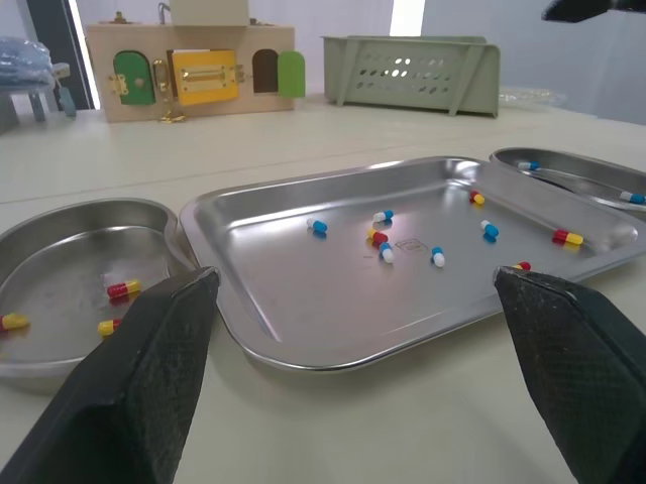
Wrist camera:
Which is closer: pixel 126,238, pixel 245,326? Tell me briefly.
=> Looks like pixel 245,326.
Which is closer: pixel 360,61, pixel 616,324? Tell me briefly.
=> Looks like pixel 616,324.
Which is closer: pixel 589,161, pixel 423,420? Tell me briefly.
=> Looks like pixel 423,420.
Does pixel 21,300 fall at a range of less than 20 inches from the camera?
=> Yes.
